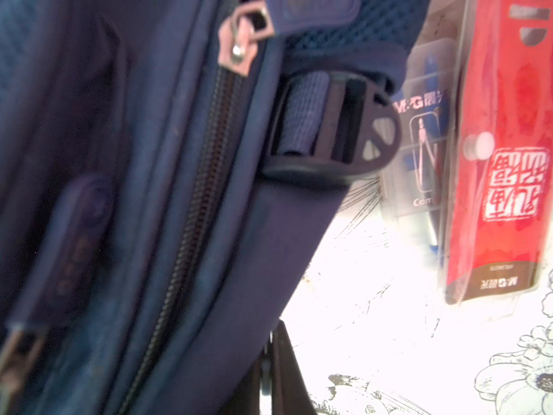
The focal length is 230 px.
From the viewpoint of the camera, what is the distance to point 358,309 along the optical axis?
166 mm

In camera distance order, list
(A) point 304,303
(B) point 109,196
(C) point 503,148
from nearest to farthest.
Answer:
(B) point 109,196 → (C) point 503,148 → (A) point 304,303

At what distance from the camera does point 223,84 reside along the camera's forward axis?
61 mm

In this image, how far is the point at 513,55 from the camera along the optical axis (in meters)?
0.12

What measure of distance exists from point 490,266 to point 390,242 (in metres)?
0.05

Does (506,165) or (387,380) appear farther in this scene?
(387,380)

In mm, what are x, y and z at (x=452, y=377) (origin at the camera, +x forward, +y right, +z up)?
(175, 124, -112)

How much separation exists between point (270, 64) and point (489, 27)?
115mm

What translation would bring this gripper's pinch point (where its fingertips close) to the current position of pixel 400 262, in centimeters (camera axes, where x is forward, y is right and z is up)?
(6.3, 8.7, 1.5)

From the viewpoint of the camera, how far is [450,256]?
0.13 m

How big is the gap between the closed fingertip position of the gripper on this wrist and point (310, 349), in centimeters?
9.6

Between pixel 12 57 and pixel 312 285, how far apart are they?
16.4cm

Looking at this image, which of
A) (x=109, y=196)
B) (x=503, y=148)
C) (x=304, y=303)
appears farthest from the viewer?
(x=304, y=303)

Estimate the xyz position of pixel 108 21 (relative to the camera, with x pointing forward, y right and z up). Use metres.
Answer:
(0.060, -0.046, 0.047)

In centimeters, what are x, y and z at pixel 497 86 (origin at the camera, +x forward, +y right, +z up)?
(11.7, 10.6, 5.4)

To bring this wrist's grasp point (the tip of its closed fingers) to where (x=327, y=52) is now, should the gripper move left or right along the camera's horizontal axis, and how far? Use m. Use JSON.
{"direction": "right", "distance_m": 0.021}

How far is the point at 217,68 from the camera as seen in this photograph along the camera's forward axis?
0.197ft

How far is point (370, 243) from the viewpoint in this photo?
157 millimetres

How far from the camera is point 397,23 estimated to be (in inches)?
2.73

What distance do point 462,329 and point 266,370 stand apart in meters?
0.16

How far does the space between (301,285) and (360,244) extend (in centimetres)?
4.7

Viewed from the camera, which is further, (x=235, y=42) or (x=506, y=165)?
(x=506, y=165)

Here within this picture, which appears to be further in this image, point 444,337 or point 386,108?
point 444,337

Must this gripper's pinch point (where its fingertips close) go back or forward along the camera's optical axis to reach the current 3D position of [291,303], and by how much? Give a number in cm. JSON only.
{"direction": "forward", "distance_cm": 7.1}

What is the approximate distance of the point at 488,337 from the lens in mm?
168

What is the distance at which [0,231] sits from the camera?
0.167 ft
